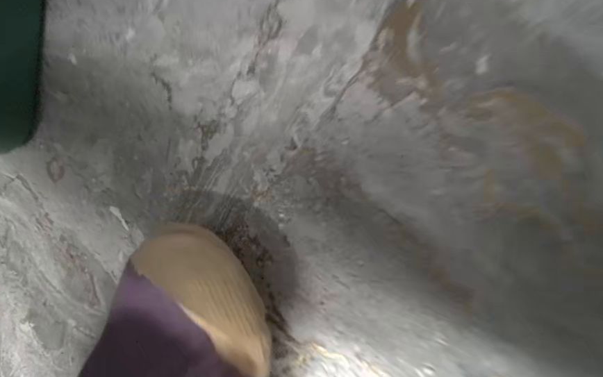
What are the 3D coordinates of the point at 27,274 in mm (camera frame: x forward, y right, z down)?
(237, -148, 44)

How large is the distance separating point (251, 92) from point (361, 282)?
0.254ft

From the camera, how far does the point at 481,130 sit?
0.145 meters

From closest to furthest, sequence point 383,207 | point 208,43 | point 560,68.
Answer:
point 560,68
point 383,207
point 208,43

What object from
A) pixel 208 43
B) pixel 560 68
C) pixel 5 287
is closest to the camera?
pixel 560 68

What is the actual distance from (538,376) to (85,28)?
0.741 feet

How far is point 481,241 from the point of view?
0.475 feet

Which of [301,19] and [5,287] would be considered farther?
[5,287]

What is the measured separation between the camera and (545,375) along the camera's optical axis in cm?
13.8

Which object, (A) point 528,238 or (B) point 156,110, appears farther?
(B) point 156,110

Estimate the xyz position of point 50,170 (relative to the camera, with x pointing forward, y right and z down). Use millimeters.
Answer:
(229, -131, -9)

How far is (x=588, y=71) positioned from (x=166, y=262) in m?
0.137

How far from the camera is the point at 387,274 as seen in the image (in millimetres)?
156

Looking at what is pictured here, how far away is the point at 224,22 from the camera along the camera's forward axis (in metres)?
0.184

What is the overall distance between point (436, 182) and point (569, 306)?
0.046 metres

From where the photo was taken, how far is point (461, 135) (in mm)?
147

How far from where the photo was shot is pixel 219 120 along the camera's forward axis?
185mm

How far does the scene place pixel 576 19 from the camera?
0.444 ft

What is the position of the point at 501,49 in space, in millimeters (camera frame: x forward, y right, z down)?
(143, 57, -38)

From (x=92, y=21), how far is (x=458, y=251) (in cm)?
18.9

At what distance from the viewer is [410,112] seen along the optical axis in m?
0.154

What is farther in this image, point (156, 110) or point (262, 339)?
point (156, 110)
